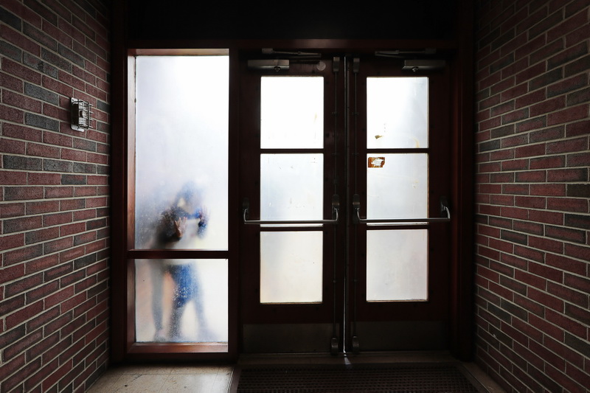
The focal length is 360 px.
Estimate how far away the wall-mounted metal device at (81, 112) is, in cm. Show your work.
Edge pixels: (80, 99), (80, 131)
Real size: about 17.6 cm
Size in pixels = 131 - 99 = 32 px
Depth = focal length * real size / size in pixels = 360 * 17.6 / 32 = 198.0 cm
